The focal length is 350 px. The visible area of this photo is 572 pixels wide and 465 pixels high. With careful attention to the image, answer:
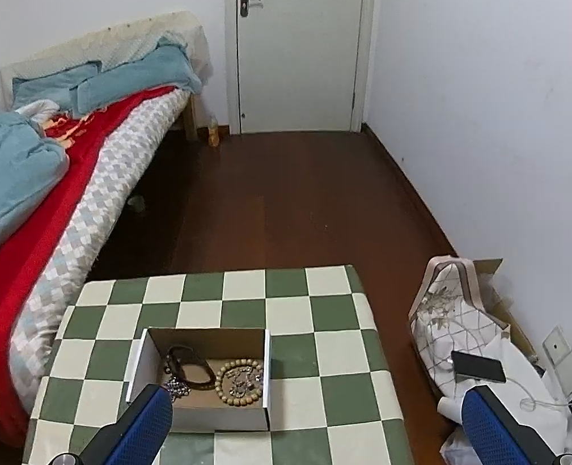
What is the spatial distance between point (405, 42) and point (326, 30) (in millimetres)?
645

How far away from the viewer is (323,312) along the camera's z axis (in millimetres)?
563

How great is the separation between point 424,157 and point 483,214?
0.542m

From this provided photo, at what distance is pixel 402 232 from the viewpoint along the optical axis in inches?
59.12

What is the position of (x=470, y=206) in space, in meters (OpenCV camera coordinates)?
(0.655, -0.112, 1.131)

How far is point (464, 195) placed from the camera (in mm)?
1176

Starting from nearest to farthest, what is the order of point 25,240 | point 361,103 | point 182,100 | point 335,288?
1. point 335,288
2. point 25,240
3. point 182,100
4. point 361,103

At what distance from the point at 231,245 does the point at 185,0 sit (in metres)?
1.645

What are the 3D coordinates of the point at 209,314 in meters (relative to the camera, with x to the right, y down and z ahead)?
(-0.129, 0.133, 0.562)

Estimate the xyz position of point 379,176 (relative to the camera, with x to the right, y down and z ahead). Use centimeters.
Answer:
(52.1, -32.6, 192.1)

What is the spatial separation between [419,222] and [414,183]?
211mm

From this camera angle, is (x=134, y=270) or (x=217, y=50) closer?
(x=134, y=270)

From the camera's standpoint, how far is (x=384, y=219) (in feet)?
5.154

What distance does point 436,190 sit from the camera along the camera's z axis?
1407 millimetres

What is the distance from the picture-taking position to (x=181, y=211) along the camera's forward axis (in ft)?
5.363

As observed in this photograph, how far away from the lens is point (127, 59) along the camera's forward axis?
1879 mm

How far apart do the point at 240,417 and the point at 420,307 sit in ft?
2.009

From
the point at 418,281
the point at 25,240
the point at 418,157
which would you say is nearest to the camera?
the point at 25,240

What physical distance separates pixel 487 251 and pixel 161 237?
129.4 centimetres

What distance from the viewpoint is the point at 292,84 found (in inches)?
87.49

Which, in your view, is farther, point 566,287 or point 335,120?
point 335,120

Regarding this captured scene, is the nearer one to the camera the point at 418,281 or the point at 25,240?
the point at 25,240

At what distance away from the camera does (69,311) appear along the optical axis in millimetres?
565
